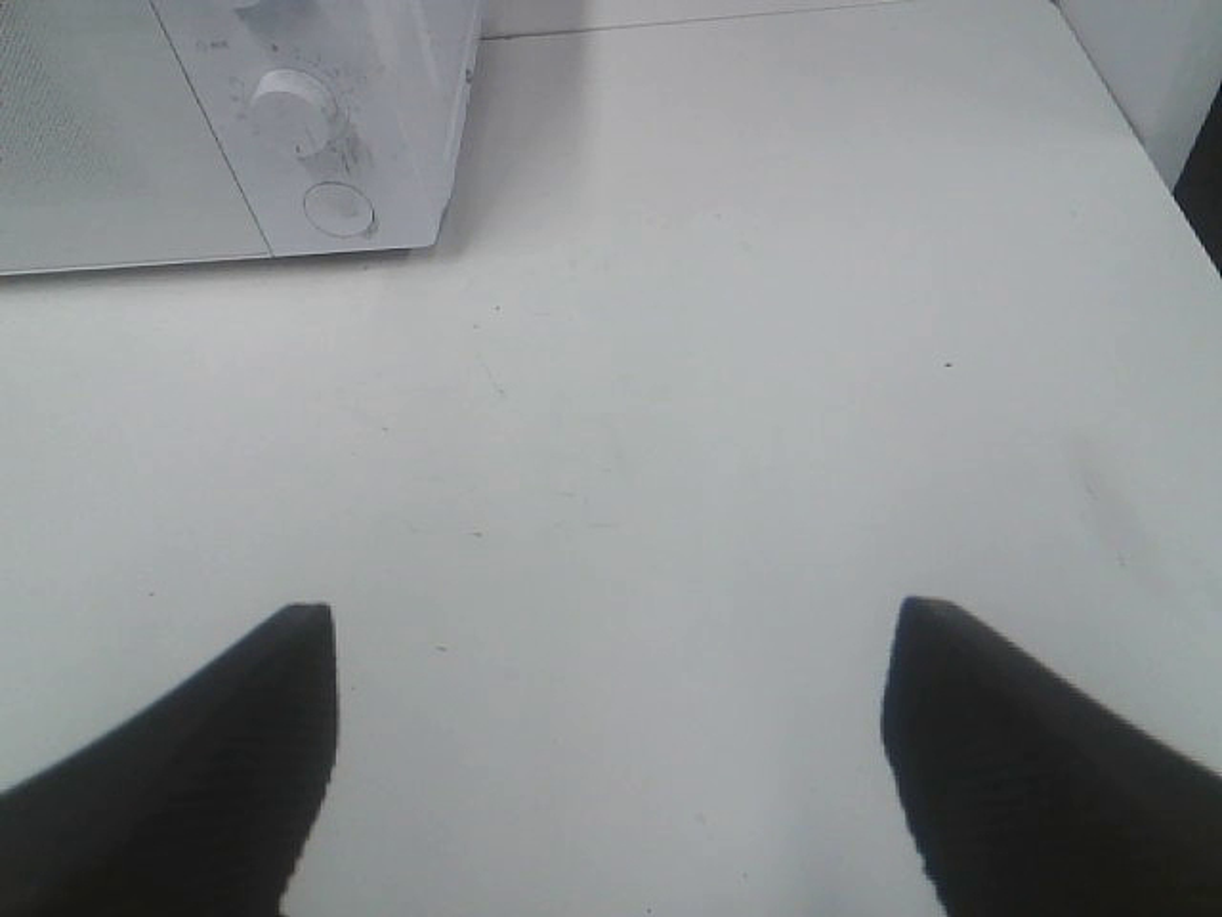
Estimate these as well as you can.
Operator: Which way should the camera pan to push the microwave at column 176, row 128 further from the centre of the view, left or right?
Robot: right
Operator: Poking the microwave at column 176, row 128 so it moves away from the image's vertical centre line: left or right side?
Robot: right
